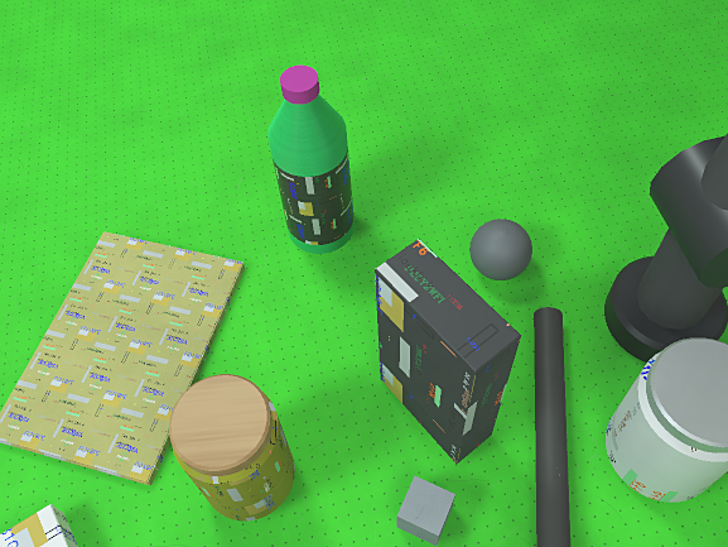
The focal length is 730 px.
distance from camera to the spot at pixel [492, 390]: 0.509 meters
spatial distance the ball at pixel [501, 249] to the spot at pixel [649, 234]: 0.169 meters
straight-line distance the jar at pixel [689, 420] to the block at pixel [425, 510]: 0.196 meters
the ball at pixel [501, 249] camera distance: 0.647 meters
